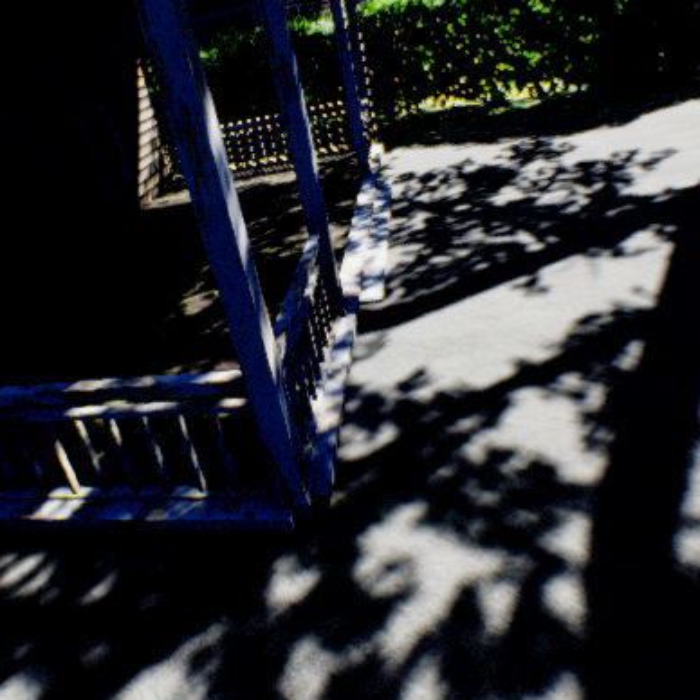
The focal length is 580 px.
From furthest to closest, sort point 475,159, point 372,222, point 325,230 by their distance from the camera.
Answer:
point 475,159 → point 372,222 → point 325,230

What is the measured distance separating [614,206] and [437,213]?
2249 millimetres

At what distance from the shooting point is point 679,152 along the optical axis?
29.6 ft

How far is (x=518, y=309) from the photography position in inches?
238

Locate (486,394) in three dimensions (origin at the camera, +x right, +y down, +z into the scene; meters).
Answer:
(1.07, 0.32, 5.02)

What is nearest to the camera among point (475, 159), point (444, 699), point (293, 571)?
point (444, 699)

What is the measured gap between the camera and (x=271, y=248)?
8.32m

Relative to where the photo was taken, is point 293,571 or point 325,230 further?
point 325,230

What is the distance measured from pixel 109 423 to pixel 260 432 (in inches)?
43.6

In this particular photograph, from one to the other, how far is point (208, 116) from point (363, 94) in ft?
32.9

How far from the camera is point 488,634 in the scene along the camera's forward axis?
3.41 meters

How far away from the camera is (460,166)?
10.4 meters

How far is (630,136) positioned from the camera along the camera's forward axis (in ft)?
33.2

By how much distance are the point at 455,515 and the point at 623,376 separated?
6.30ft

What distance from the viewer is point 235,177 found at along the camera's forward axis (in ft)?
40.9

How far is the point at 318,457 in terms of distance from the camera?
14.4 ft

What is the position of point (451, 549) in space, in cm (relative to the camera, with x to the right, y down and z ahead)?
(58, 117, 385)

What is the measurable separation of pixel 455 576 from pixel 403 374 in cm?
203

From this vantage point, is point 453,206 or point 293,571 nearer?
point 293,571

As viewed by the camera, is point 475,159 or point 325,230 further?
point 475,159

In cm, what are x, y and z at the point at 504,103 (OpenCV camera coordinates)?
(378, -613, 1418)

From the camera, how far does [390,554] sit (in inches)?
152

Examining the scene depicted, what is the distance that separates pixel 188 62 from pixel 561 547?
3.39 meters
